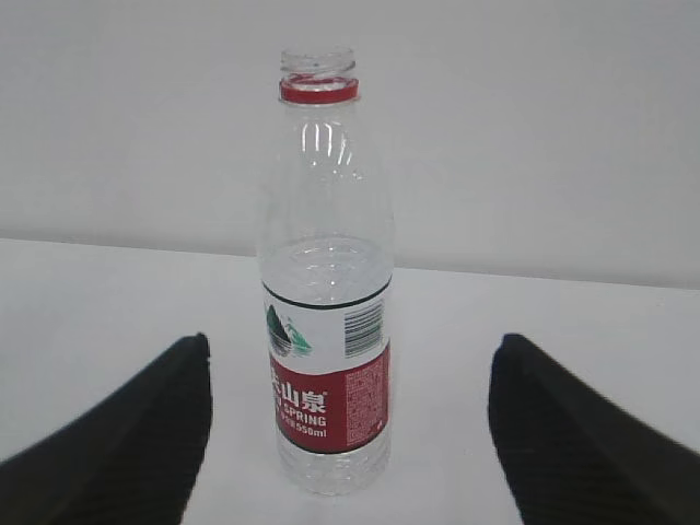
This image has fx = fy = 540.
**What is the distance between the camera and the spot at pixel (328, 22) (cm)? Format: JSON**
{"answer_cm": 42.6}

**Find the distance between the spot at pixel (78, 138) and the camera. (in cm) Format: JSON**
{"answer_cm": 51.0}

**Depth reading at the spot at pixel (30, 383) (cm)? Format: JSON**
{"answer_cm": 37.0}

